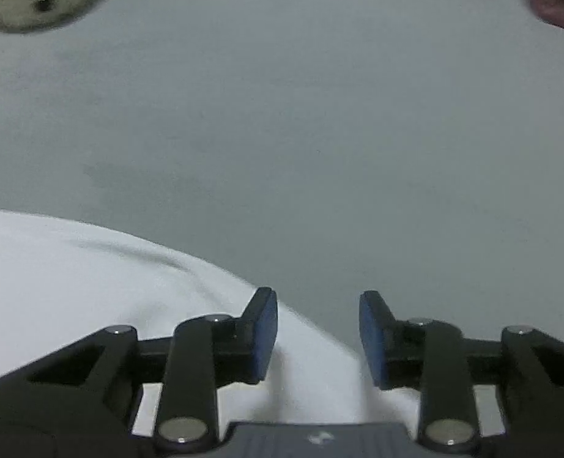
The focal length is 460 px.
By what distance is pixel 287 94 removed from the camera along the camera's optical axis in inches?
11.72

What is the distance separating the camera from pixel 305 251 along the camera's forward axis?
0.708 feet

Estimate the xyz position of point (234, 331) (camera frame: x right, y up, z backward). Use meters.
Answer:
(-0.011, -0.024, -0.103)

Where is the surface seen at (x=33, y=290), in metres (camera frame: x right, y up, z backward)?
(-0.114, -0.030, -0.187)

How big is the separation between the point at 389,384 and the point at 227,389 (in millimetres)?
94

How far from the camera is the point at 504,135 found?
292 millimetres

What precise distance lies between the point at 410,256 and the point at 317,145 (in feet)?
0.29

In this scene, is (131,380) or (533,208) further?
(533,208)

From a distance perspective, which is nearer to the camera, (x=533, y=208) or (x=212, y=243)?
(x=212, y=243)

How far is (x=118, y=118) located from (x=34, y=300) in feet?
0.43

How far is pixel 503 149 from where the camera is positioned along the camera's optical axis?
0.28m

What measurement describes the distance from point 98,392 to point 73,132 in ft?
0.75

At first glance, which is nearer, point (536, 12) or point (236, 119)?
point (236, 119)

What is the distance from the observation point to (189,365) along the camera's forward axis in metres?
0.08

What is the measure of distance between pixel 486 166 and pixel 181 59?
22.9 centimetres

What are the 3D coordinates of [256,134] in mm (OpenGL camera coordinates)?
(-16, 56, -268)

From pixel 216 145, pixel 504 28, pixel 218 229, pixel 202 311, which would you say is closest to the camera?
pixel 202 311

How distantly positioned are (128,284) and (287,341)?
0.07 m

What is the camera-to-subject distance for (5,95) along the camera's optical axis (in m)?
0.28

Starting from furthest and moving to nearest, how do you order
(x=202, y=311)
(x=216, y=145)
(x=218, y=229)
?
1. (x=216, y=145)
2. (x=218, y=229)
3. (x=202, y=311)

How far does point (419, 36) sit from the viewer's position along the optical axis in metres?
0.38

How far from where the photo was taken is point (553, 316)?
19.8 cm

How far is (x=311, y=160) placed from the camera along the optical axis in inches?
10.11
